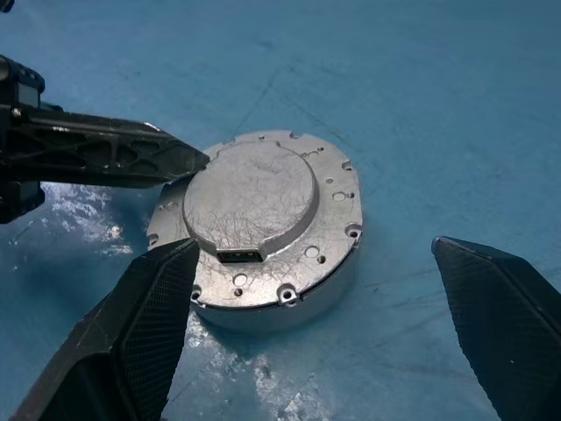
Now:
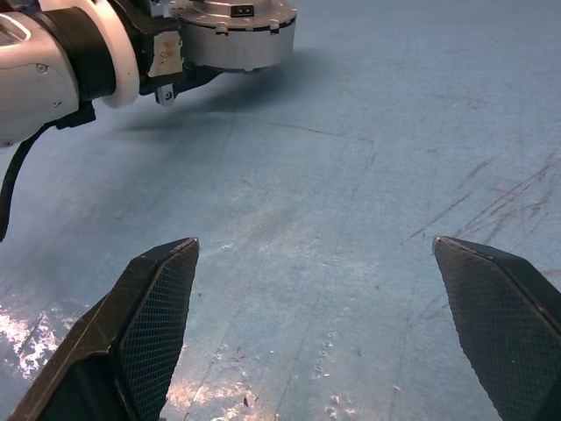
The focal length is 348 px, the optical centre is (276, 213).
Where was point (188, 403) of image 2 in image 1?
hidden
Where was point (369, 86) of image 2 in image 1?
[415, 107]
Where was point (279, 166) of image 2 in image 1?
hidden
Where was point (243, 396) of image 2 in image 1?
hidden
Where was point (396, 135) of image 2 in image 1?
[410, 176]
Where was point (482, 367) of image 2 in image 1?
on the gripper
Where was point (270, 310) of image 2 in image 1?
hidden
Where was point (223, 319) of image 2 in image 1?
hidden
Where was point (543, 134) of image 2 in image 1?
[549, 241]
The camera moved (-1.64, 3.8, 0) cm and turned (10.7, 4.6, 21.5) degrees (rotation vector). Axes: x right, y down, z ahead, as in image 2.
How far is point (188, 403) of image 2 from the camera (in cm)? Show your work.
Match in image 1: hidden, so can't triangulate
Depth by eye: about 13.2 cm
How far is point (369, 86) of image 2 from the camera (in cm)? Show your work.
Match in image 1: (415, 107)
Lens distortion: small
Corrected for the turn = (415, 107) rotated by (-10.7, -4.6, -21.5) degrees = (345, 140)
Disparity in y = 140 - 86 = 54 px
Pixels from centre = 140 - 213 = -73 px
Depth = (focal length * move down - pixels from centre * move ahead) / disparity = (348 * 3.8 - (-73) * 0) / 54 = (1322.4 - 0) / 54 = 1322.4 / 54 = 24.5 cm
